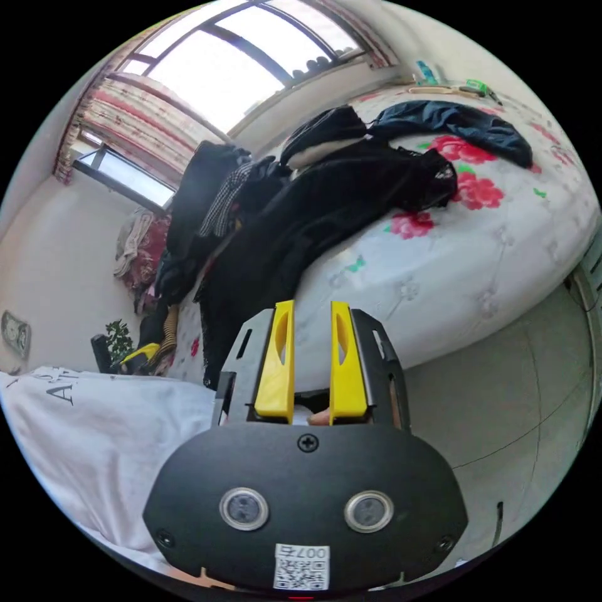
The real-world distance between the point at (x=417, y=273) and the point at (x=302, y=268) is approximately 24.9 cm.
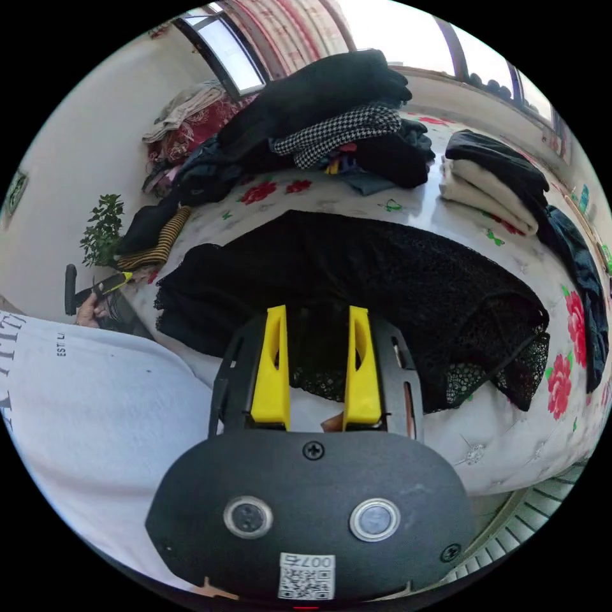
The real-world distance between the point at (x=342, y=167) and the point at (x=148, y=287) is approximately 90.5 cm.
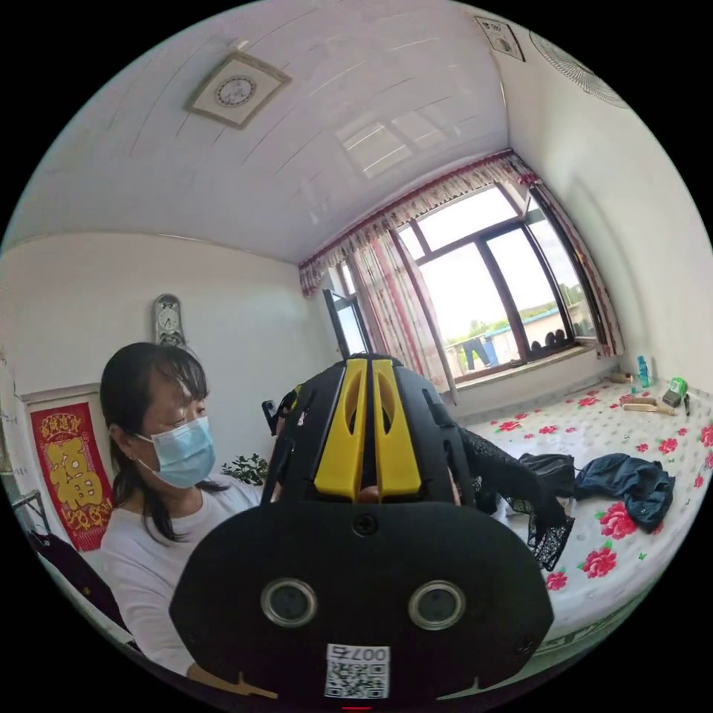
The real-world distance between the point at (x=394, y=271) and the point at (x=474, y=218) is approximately 127.4 cm.
